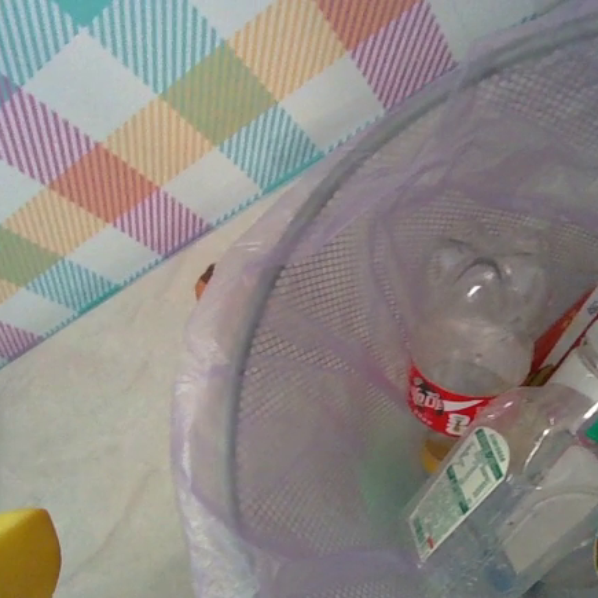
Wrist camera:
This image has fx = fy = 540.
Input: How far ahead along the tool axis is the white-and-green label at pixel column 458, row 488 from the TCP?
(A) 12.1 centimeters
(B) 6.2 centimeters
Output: A
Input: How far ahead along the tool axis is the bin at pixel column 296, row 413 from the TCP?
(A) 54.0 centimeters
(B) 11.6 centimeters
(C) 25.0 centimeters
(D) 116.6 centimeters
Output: B
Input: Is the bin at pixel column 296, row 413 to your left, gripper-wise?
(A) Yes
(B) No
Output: A
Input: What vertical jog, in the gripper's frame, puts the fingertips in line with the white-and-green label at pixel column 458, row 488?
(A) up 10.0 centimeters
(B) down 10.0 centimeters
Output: B
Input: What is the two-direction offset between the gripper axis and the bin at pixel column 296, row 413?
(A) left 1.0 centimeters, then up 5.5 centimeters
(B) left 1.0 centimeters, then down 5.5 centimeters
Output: B
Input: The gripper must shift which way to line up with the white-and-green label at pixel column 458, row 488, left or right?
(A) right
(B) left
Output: A
